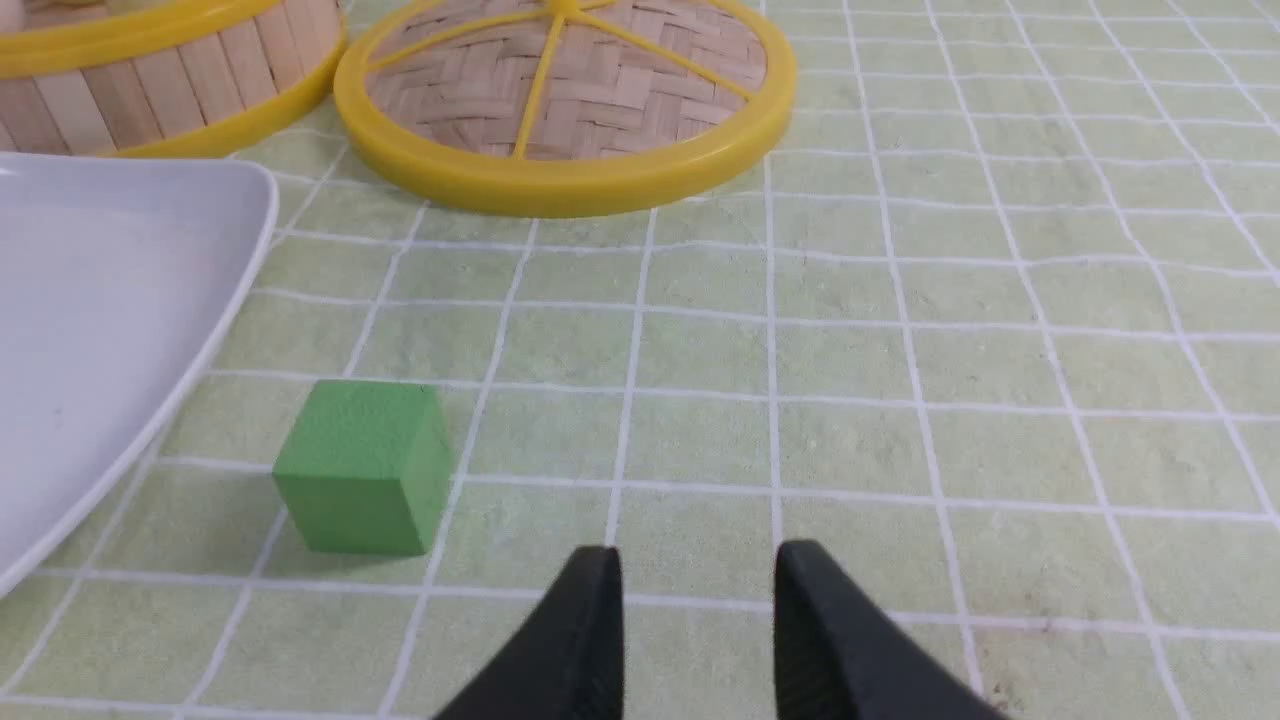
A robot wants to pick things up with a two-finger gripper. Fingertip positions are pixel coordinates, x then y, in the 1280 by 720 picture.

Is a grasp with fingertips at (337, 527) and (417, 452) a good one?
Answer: No

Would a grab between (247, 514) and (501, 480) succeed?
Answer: Yes

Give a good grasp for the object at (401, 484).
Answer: [[292, 570], [453, 418]]

